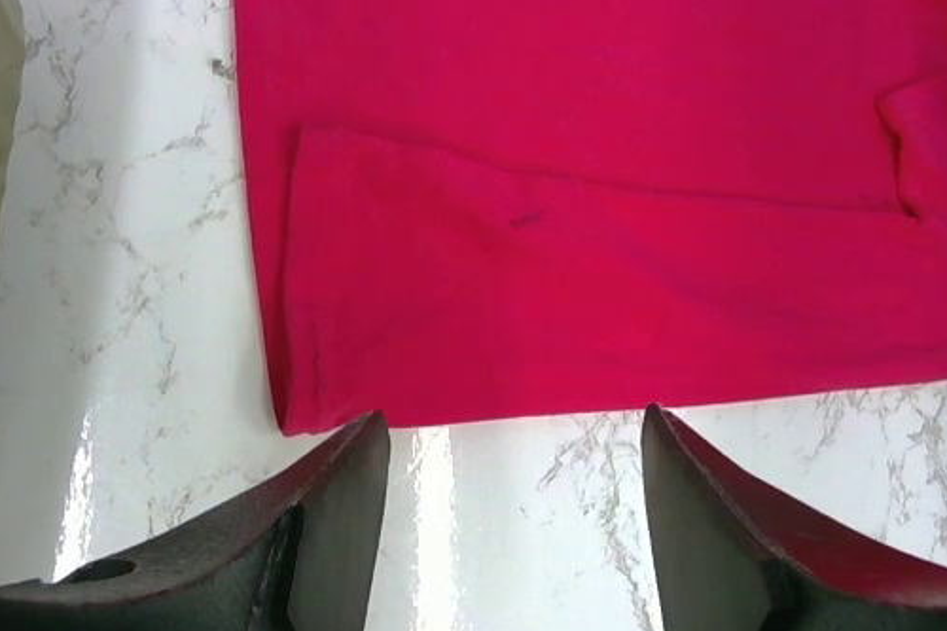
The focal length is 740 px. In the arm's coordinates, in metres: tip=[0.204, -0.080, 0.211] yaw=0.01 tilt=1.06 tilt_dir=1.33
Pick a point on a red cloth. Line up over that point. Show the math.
Red cloth: pixel (599, 143)
Where the gripper would land: (335, 431)
Gap right in the image ≈ 0.135 m
Gap up in the image ≈ 0.155 m
Image right, in the arm's axes = (cos(yaw), sin(yaw)) = (cos(0.01), sin(0.01)) = (1.000, 0.010)
Image up, in the arm's axes = (-sin(yaw), cos(yaw)) = (-0.010, 1.000)
Move = gap right × image right + gap up × image up = 0.135 × (1.000, 0.010) + 0.155 × (-0.010, 1.000) = (0.133, 0.156) m
Goal = tip + move = (0.204, -0.080) + (0.133, 0.156) = (0.337, 0.076) m
Length of the move = √(0.133² + 0.156²) = 0.205 m
Lined up before moving (within 0.02 m)? 0.205 ≥ 0.02, so no
